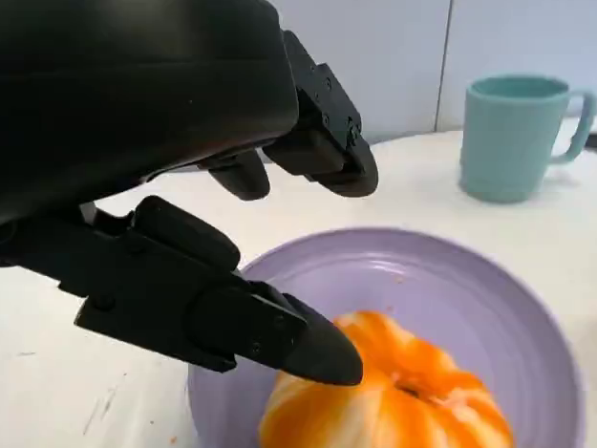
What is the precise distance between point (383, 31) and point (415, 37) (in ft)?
0.121

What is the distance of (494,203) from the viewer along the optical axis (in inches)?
13.82

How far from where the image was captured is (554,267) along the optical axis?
278 millimetres

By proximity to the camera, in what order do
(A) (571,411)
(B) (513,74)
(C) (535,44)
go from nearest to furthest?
1. (A) (571,411)
2. (B) (513,74)
3. (C) (535,44)

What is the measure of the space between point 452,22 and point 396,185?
189mm

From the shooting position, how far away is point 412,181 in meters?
0.400

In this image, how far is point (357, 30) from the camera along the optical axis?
1.308ft

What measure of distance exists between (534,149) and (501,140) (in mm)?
29

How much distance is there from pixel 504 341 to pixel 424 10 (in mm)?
342

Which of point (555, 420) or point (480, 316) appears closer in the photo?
point (555, 420)

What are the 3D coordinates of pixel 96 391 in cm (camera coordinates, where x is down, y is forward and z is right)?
(10.4, 23.2, -12.4)

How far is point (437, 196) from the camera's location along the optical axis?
0.371 meters

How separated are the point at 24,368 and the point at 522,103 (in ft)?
1.336

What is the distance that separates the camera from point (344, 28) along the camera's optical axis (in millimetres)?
396

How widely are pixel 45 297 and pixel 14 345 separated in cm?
4.8

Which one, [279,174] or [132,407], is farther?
[279,174]

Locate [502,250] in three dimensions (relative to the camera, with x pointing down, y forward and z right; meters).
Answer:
(0.022, 0.298, 0.164)

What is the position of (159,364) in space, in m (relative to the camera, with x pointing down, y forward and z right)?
(0.092, 0.244, -0.090)

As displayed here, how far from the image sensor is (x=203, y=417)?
18.5 centimetres

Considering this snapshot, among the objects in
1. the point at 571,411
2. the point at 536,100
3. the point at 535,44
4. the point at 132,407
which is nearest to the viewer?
the point at 571,411

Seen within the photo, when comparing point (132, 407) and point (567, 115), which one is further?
point (567, 115)

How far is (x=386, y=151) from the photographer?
0.460 m

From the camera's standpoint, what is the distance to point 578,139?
33.1 centimetres
